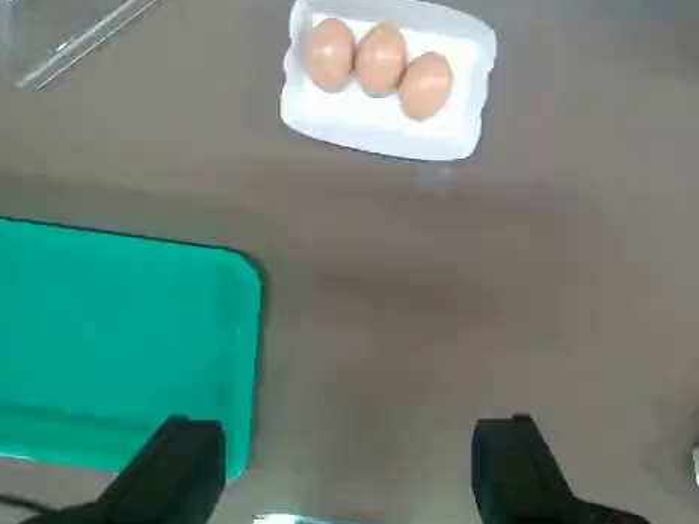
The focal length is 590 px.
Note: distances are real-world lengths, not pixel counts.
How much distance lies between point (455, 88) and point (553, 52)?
90mm

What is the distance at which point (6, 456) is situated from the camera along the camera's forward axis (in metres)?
0.655

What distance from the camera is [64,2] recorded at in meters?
0.510

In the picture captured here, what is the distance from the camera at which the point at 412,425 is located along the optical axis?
626 mm

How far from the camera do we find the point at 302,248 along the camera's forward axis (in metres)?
0.568

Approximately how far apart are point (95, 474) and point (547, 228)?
562 mm

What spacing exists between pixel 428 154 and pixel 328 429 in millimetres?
316

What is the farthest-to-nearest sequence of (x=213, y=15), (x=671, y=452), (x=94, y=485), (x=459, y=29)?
(x=94, y=485)
(x=671, y=452)
(x=213, y=15)
(x=459, y=29)

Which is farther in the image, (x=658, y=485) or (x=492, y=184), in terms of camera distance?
(x=658, y=485)

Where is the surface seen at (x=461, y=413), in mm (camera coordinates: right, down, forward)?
(119, 160, 616)

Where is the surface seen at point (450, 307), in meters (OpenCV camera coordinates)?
(0.101, 0.045, 0.576)

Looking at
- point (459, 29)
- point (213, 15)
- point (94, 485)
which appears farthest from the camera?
point (94, 485)

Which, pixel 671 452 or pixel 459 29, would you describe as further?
pixel 671 452

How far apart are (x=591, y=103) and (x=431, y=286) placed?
0.733ft

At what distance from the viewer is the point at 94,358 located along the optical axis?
2.056 ft

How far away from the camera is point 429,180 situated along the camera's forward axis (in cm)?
53.5

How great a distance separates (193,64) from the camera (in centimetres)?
51.8

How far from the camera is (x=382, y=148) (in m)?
0.513

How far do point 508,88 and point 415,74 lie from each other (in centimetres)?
8.8

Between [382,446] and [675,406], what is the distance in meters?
0.313

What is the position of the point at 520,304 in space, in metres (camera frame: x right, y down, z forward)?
(0.169, 0.042, 0.569)

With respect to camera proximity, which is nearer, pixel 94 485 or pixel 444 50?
pixel 444 50

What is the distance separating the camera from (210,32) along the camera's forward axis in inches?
20.00
